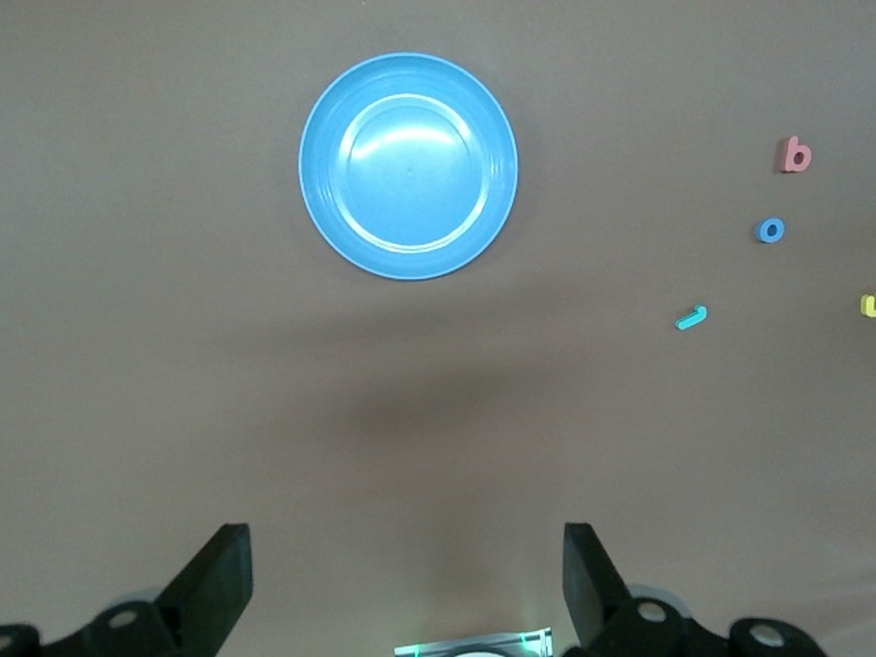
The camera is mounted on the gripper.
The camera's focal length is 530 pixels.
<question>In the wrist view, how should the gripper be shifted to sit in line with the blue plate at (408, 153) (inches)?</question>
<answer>left: 0.8 / up: 7.9</answer>
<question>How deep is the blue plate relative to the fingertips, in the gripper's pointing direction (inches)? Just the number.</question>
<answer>13.6</answer>
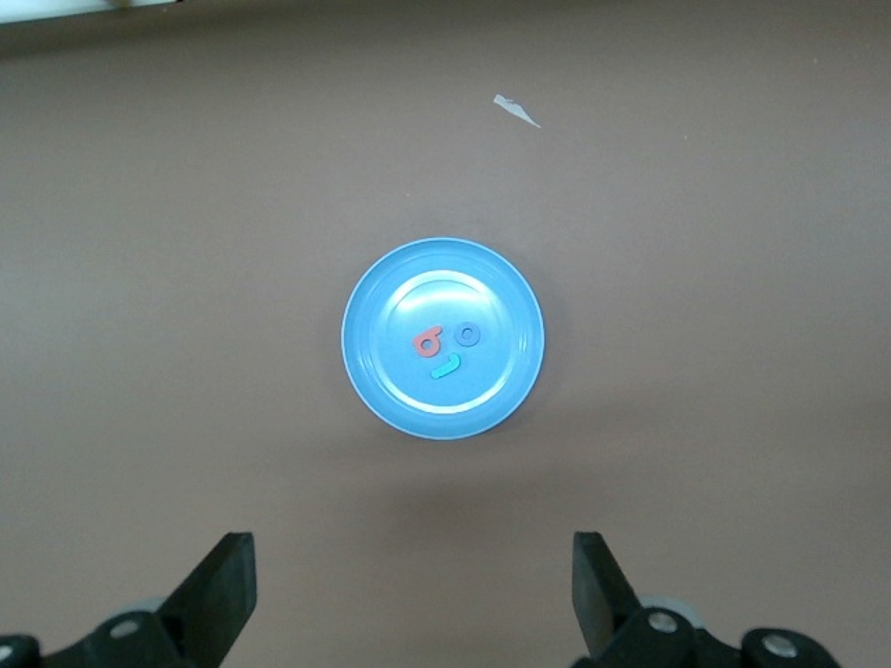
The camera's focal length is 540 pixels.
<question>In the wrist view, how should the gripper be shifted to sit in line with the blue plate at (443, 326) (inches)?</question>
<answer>right: 0.1 / up: 1.7</answer>
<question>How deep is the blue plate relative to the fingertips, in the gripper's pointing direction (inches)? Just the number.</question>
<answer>15.1</answer>
